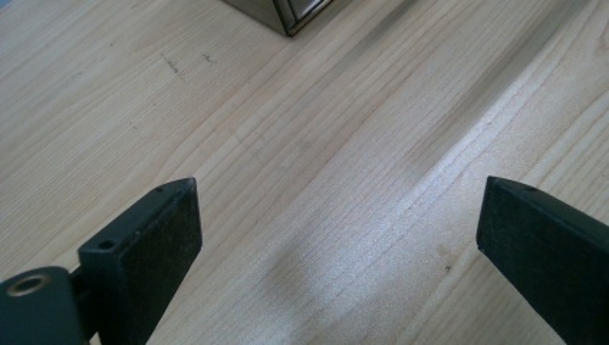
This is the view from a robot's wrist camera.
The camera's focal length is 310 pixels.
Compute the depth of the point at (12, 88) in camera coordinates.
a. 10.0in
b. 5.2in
a
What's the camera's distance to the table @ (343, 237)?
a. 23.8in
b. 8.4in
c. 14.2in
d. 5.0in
d
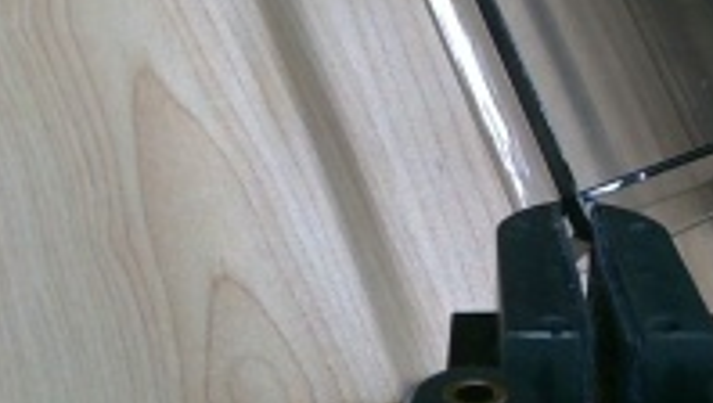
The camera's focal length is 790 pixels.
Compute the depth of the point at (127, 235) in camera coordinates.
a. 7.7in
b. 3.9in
a
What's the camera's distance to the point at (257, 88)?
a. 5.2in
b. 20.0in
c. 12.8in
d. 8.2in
d
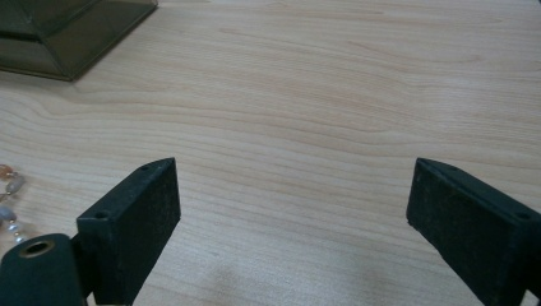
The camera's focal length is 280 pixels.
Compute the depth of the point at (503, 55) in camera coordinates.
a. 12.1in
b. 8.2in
b
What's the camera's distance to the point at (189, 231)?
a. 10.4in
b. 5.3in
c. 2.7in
b
